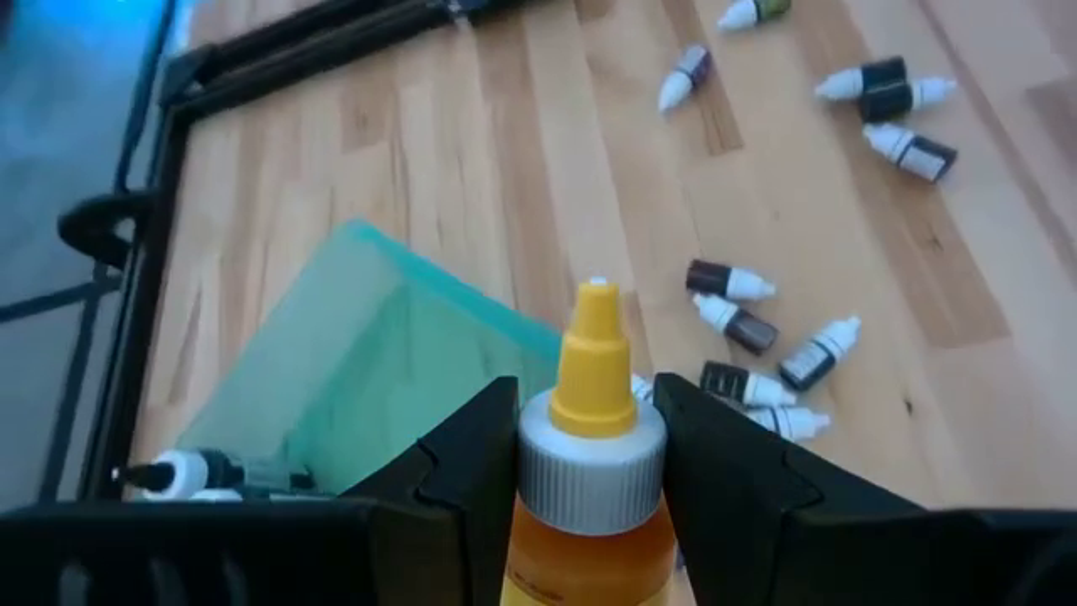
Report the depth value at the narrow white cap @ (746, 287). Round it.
~0.30 m

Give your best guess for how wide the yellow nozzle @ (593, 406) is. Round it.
~0.01 m

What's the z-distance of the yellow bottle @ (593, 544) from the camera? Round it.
~0.09 m

